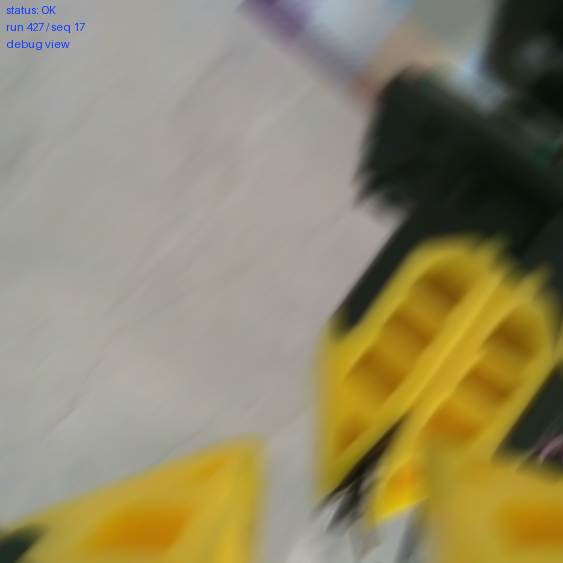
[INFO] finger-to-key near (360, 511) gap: 30 mm
